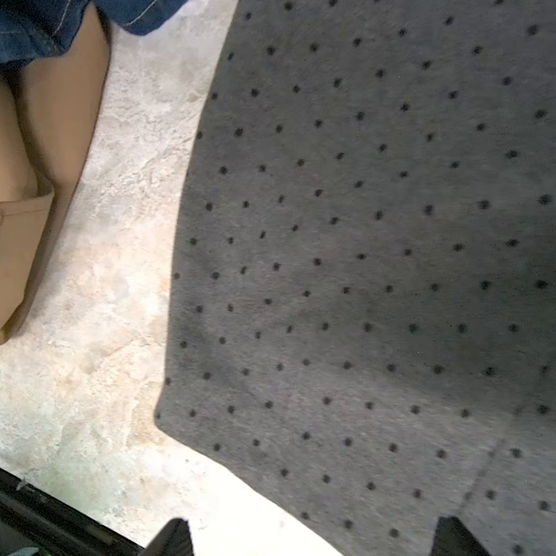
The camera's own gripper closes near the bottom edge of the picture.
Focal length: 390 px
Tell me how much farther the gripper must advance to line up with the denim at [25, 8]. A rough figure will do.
26 cm
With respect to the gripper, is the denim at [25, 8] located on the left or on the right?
Left
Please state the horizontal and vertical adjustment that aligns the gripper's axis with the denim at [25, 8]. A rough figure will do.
Left: 19 cm, up: 15 cm
